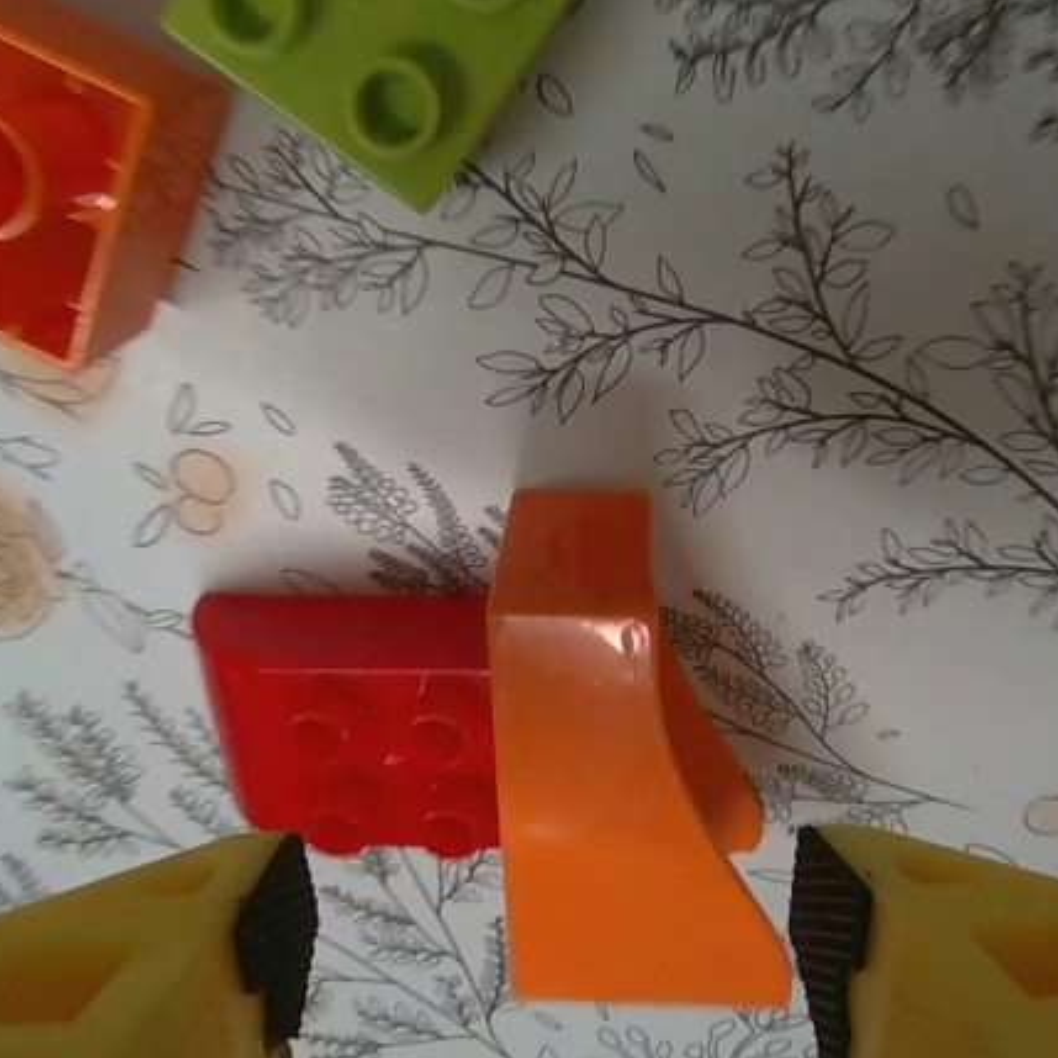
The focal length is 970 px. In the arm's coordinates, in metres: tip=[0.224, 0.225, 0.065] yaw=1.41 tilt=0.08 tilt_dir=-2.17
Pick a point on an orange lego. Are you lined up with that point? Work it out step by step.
Orange lego: at (625, 802)
Going straight down, the gripper lands at: (564, 744)
Error right in the picture ≈ 0.008 m
Error up in the picture ≈ -0.009 m
Picture right, in the arm's axes = (cos(yaw), sin(yaw)) = (cos(1.41), sin(1.41)) = (0.160, 0.987)
Picture up, in the arm's axes = (-sin(yaw), cos(yaw)) = (-0.987, 0.160)
Move = error right * picture right + error up * picture up = 0.008 * (0.160, 0.987) + (-0.009) * (-0.987, 0.160) = (0.010, 0.006) m
Goal = tip + move = (0.224, 0.225) + (0.010, 0.006) = (0.234, 0.231) m
Length of the move = sqrt(0.010^2 + 0.006^2) = 0.012 m
Lined up (within 0.02 m)? 0.012 < 0.02, so yes
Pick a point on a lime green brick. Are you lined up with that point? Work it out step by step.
Lime green brick: at (383, 28)
Going straight down, the gripper lands at: (564, 744)
Error right in the picture ≈ -0.017 m
Error up in the picture ≈ 0.076 m
Picture right, in the arm's axes = (cos(yaw), sin(yaw)) = (cos(1.41), sin(1.41)) = (0.160, 0.987)
Picture up, in the arm's axes = (-sin(yaw), cos(yaw)) = (-0.987, 0.160)
Move = error right * picture right + error up * picture up = -0.017 * (0.160, 0.987) + 0.076 * (-0.987, 0.160) = (-0.078, -0.005) m
Goal = tip + move = (0.224, 0.225) + (-0.078, -0.005) = (0.146, 0.220) m
Length of the move = sqrt((-0.078)^2 + (-0.005)^2) = 0.078 m
Lined up (within 0.02 m)? 0.078 >= 0.02, so no
